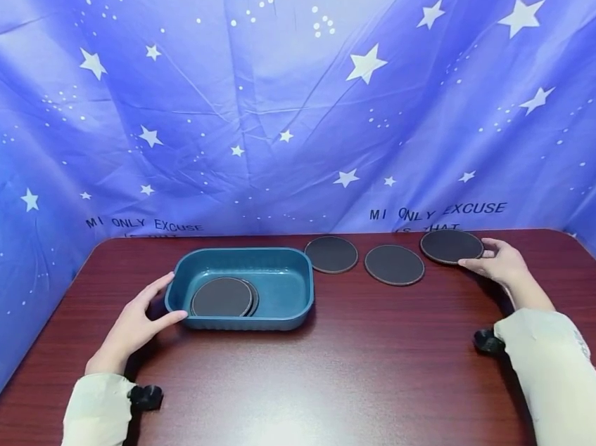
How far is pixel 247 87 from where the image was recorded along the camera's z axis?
0.446m

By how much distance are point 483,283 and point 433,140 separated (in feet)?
0.955

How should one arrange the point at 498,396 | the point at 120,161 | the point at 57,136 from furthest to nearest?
the point at 120,161 → the point at 57,136 → the point at 498,396

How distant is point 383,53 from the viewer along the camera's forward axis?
0.423 metres

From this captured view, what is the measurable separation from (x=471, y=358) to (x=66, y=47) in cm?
77.4

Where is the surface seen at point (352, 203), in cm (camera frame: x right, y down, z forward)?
(10.6, -4.4, 66.5)

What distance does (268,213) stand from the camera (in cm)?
65.0

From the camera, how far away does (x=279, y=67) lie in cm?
42.7

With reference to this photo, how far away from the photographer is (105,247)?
72.3 cm

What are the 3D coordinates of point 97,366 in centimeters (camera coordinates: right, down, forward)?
(-27.6, 22.0, 42.3)

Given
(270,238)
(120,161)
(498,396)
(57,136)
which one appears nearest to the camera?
(498,396)

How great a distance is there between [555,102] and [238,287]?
592 millimetres

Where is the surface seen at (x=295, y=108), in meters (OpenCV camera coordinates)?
(-0.004, -0.179, 0.465)

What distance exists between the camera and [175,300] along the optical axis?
0.592 metres

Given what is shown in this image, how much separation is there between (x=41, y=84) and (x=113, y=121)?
0.108 metres

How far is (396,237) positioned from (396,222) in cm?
3.5

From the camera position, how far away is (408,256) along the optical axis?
65.8 cm

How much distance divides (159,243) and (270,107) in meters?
0.450

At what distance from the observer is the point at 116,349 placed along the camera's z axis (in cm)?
43.9

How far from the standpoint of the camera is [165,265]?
66.1cm

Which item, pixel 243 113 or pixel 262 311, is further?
pixel 262 311

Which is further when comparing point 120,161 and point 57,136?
point 120,161
